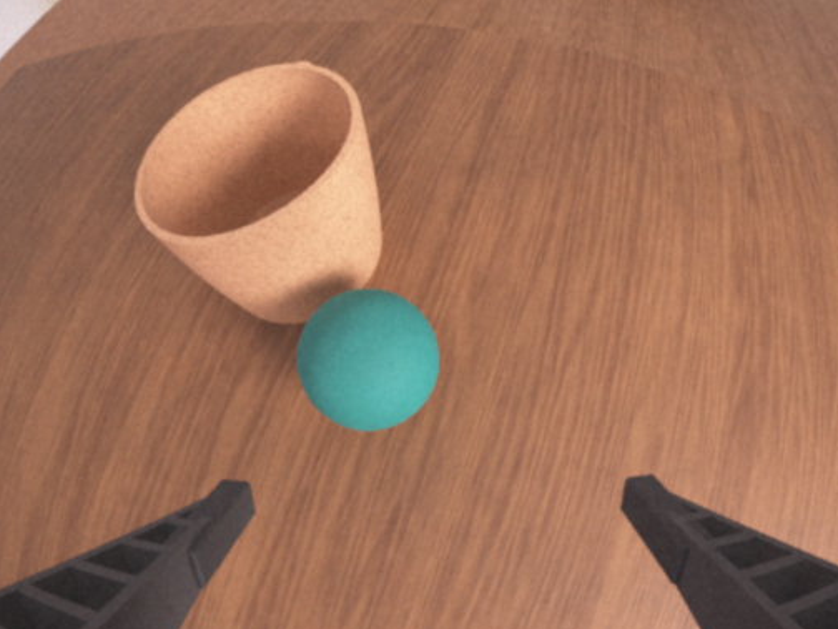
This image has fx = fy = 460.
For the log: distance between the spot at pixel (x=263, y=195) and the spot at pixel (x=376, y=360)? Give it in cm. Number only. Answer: 14.8
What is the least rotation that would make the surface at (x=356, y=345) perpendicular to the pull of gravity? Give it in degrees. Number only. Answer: 9
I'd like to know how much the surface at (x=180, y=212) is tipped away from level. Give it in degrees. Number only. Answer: 87
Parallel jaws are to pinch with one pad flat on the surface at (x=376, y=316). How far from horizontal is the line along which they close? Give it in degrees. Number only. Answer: 67
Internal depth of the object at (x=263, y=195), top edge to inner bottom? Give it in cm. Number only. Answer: 8.2
